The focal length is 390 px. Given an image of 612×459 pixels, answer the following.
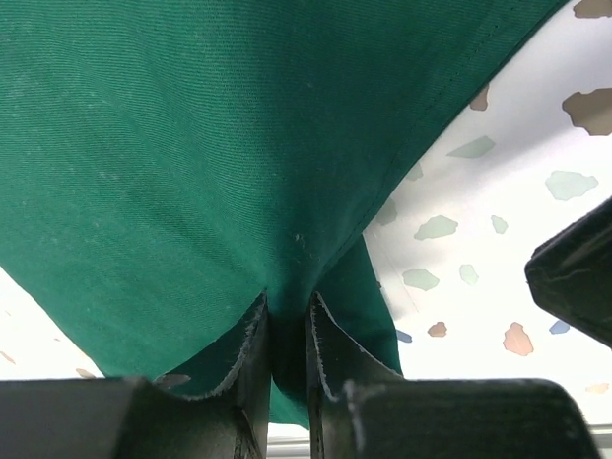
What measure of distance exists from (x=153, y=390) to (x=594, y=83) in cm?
13.8

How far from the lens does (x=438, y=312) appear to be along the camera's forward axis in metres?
0.174

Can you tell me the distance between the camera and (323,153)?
11.1cm

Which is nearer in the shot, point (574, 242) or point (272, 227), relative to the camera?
point (574, 242)

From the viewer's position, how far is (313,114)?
0.350 ft

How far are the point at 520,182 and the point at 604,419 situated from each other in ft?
0.433

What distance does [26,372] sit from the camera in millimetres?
368

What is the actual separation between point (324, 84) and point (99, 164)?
4.49 inches

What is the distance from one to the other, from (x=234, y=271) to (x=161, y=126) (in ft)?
0.217

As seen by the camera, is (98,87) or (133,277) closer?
(98,87)

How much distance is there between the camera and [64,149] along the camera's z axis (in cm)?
16.9

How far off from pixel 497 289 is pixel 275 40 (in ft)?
0.423

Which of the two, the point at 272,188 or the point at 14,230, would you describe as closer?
the point at 272,188

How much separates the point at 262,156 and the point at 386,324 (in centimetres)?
10.9

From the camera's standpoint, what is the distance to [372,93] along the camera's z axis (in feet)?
0.380

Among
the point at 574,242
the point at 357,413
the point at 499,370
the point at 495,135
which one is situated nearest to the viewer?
the point at 357,413

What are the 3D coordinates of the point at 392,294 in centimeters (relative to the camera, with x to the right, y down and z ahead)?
(4.0, 3.0, 17.7)

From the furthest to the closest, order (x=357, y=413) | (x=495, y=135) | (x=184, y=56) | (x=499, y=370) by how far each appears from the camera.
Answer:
(x=499, y=370) → (x=495, y=135) → (x=184, y=56) → (x=357, y=413)

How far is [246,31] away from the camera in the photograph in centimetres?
9.5

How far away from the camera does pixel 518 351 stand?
6.74 inches

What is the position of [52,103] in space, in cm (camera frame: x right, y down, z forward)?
(-10.5, -5.2, 15.9)

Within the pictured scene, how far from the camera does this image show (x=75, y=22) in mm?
135

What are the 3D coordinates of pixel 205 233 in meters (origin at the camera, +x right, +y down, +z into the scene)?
(-0.043, 0.002, 0.167)
